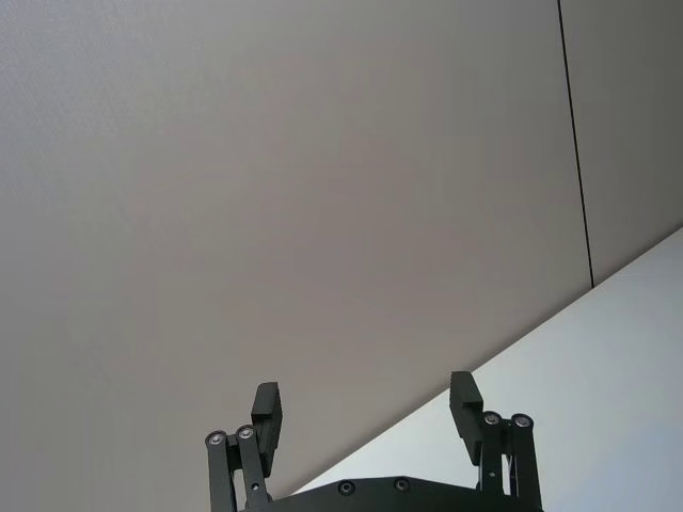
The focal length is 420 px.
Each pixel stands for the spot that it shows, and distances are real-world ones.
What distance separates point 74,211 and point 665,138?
740mm

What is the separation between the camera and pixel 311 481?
0.400 metres

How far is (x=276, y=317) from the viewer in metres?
0.368

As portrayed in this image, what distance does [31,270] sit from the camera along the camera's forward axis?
11.13 inches

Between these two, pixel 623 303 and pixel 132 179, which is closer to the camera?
pixel 132 179

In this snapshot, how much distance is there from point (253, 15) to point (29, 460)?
1.204ft

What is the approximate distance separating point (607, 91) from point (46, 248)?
62.8cm

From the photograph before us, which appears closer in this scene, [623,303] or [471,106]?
[471,106]

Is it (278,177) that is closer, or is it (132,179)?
(132,179)

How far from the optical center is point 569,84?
0.501 meters

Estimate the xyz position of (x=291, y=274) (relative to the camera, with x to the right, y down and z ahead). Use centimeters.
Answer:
(-4.5, 2.2, 37.0)

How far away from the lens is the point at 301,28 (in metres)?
0.347

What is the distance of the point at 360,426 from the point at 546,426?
17.2cm

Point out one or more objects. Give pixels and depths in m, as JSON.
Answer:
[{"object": "grey wall", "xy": [319, 160], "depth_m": 0.369}]

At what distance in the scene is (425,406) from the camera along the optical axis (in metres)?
0.442

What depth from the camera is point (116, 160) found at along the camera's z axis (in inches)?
11.74

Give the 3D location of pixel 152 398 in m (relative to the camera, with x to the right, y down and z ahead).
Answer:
(-0.150, 0.116, 0.327)

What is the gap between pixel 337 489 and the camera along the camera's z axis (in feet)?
0.403
